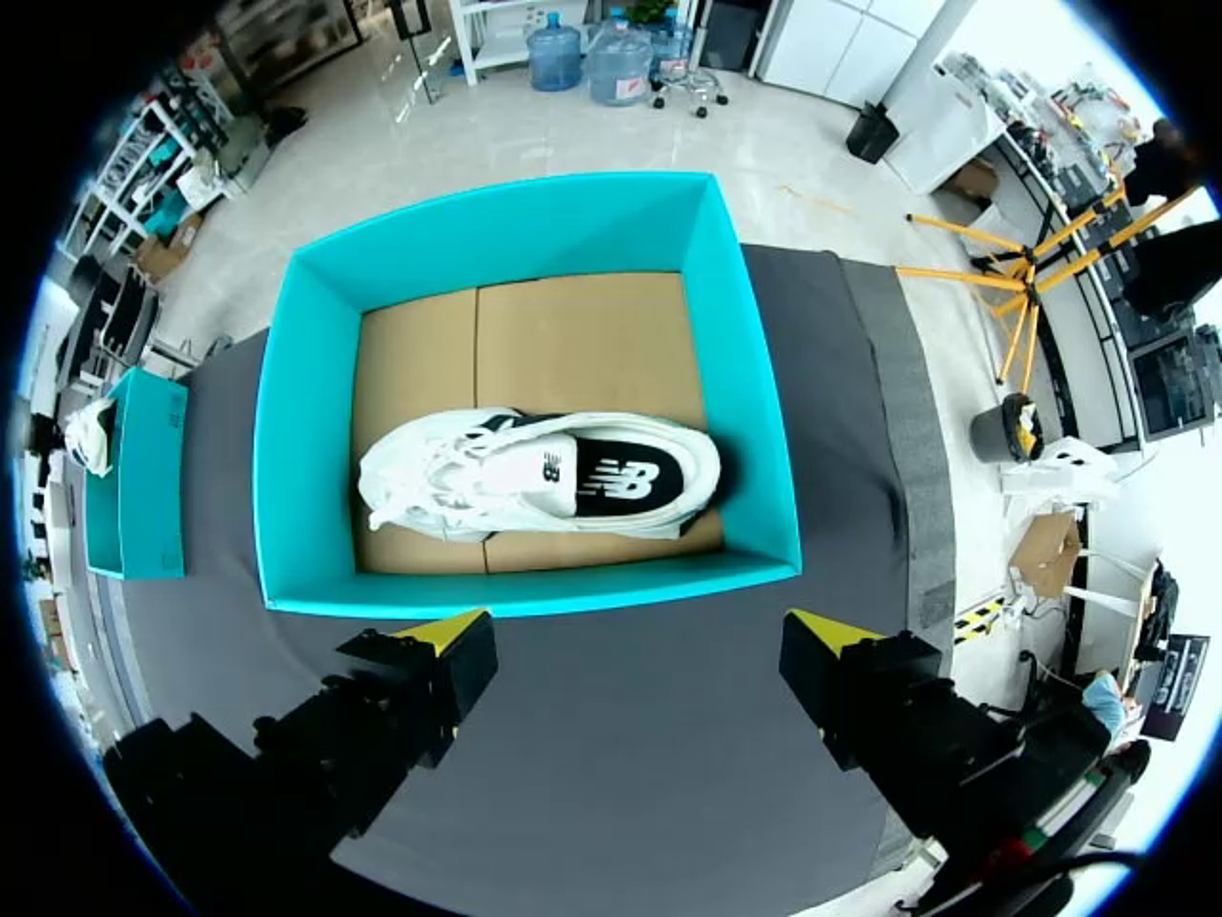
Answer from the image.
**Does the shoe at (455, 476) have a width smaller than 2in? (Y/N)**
N

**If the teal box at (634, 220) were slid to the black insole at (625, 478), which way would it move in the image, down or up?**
down

